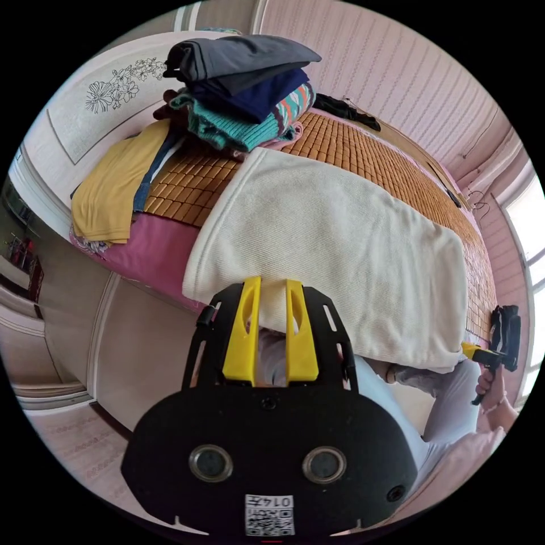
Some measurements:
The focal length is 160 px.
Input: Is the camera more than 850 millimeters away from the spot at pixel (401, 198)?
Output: Nope
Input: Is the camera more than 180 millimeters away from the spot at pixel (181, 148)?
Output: Yep
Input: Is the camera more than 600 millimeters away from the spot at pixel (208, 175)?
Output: Nope
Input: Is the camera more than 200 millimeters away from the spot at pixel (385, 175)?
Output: Yep
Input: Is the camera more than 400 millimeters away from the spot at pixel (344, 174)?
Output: Nope
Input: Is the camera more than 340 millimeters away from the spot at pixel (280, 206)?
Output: Nope
